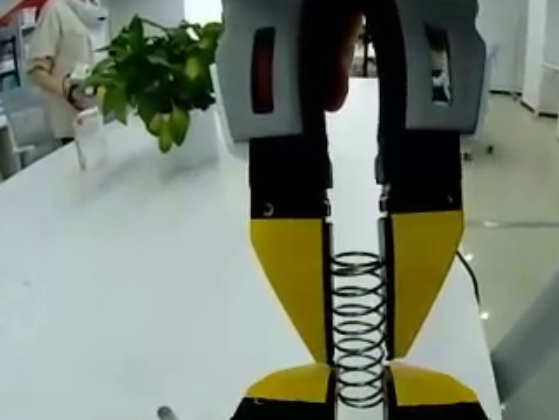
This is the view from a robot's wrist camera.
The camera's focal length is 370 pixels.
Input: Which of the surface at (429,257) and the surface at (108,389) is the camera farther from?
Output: surface at (108,389)
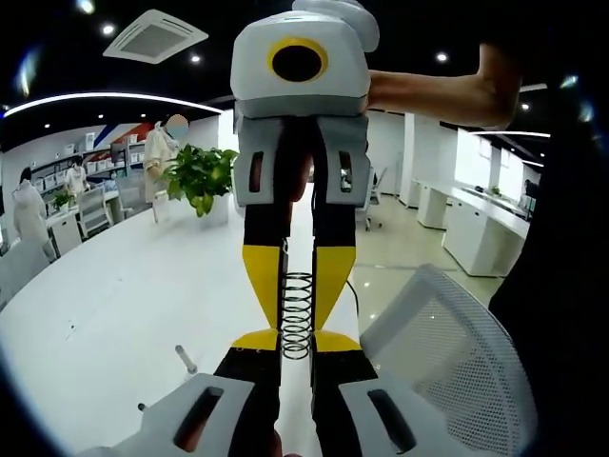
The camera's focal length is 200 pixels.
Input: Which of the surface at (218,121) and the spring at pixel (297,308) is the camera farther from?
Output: surface at (218,121)
